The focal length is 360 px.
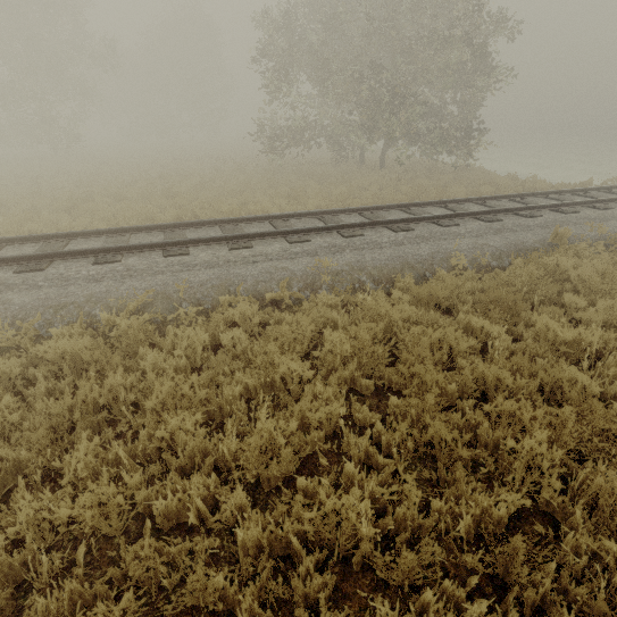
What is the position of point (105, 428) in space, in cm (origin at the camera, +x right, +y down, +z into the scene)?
(-238, 140, 422)

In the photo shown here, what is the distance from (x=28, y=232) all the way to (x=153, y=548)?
11353 millimetres

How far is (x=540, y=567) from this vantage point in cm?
303

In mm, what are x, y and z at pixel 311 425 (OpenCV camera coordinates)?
(28, 1306, 4166)

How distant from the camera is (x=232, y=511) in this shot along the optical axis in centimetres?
354

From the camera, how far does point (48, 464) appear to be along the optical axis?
3.80m

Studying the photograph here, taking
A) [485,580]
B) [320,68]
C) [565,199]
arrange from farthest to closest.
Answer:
[320,68] > [565,199] > [485,580]

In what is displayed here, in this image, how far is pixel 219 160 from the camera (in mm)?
24726

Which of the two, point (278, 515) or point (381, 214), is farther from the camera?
point (381, 214)

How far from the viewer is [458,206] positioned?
11.5 meters

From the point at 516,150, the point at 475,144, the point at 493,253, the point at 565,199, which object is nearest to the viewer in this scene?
the point at 493,253

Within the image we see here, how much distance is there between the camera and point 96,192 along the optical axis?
50.9ft

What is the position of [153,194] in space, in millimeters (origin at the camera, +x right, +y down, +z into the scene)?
(-6793, -4998, 15431)

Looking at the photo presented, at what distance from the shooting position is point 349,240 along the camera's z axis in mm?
8670

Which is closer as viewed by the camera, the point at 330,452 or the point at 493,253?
the point at 330,452

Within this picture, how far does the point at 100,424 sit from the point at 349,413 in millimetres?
3021

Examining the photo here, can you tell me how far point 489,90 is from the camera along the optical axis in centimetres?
1790

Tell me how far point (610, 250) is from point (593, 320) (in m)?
3.79

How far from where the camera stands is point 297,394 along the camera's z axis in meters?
4.82

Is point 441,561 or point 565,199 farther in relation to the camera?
point 565,199
